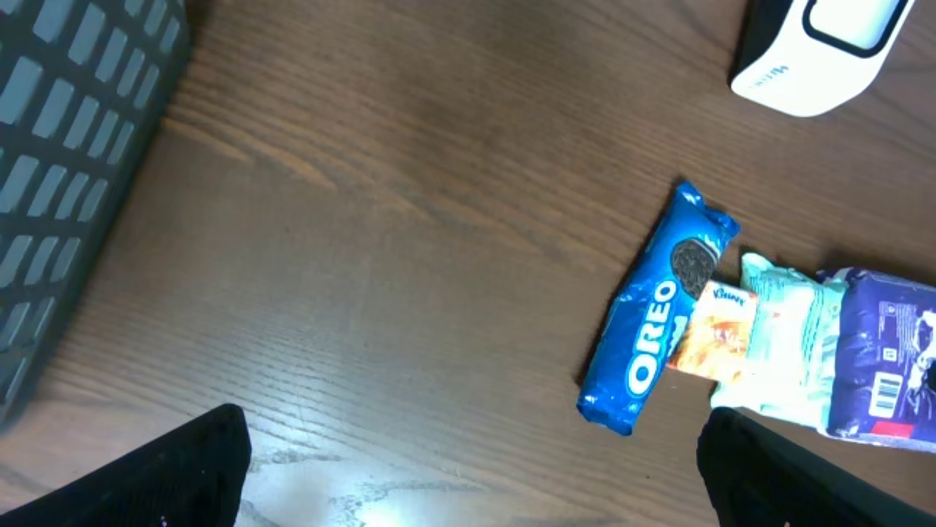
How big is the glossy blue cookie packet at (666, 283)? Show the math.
Actual size ~ 18.6 cm
Edge pixels: (594, 421), (707, 206)
Size in pixels = sqrt((707 - 594)**2 + (421 - 206)**2) = 243 px
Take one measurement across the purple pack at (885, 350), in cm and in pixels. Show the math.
Actual size ~ 12.8 cm
Edge pixels: (881, 444), (889, 275)
Size in pixels = sqrt((889 - 881)**2 + (444 - 275)**2) = 169 px
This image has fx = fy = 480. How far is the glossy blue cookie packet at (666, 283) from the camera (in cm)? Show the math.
Distance = focal length * actual size / size in pixels = 480 * 18.6 / 243 = 36.7 cm
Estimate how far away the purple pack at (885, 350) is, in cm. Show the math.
Distance = focal length * actual size / size in pixels = 480 * 12.8 / 169 = 36.4 cm
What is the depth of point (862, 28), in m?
0.337
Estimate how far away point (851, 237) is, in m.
0.412
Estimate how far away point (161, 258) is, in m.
0.326
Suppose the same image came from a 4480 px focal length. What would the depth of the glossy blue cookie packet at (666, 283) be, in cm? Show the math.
Distance = focal length * actual size / size in pixels = 4480 * 18.6 / 243 = 342.9 cm
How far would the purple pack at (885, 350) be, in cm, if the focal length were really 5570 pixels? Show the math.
Distance = focal length * actual size / size in pixels = 5570 * 12.8 / 169 = 421.9 cm
